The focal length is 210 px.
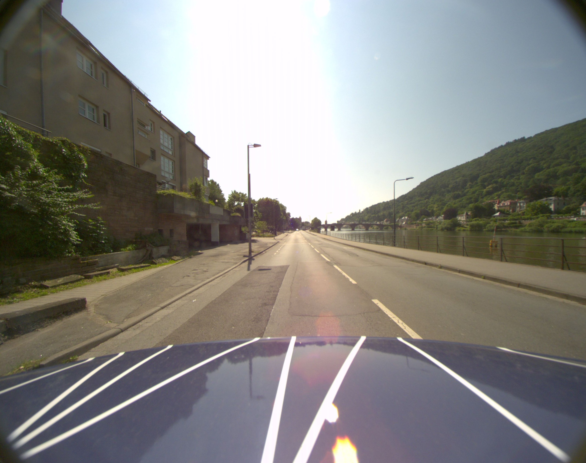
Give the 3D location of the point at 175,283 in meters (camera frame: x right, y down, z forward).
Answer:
(-4.06, 1.71, 7.03)

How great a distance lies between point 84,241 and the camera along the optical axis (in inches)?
314

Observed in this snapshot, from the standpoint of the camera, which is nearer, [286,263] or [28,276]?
[28,276]

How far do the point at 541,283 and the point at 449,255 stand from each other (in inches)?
215

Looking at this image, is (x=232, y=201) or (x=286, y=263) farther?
(x=232, y=201)

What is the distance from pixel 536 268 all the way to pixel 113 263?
651 inches

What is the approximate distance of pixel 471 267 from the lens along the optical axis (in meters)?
9.51

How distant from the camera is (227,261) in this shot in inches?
474

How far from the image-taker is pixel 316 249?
2003cm

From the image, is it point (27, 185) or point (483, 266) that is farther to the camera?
point (483, 266)

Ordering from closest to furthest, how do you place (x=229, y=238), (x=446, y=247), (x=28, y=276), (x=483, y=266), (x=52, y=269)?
(x=28, y=276)
(x=52, y=269)
(x=483, y=266)
(x=446, y=247)
(x=229, y=238)

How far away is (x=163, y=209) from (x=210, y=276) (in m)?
7.50

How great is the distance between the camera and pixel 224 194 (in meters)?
71.9

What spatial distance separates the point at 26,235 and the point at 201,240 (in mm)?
23535

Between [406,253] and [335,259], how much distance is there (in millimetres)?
7110

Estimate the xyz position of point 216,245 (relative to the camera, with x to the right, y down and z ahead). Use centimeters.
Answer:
(-875, 128, 2331)

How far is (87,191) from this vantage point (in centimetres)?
857

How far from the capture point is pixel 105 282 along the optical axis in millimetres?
6898

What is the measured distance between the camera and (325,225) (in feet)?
199

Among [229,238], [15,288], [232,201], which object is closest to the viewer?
[15,288]

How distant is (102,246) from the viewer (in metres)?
8.90

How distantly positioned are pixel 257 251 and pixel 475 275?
48.4ft

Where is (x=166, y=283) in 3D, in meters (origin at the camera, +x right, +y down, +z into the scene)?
(-4.41, 1.70, 7.12)
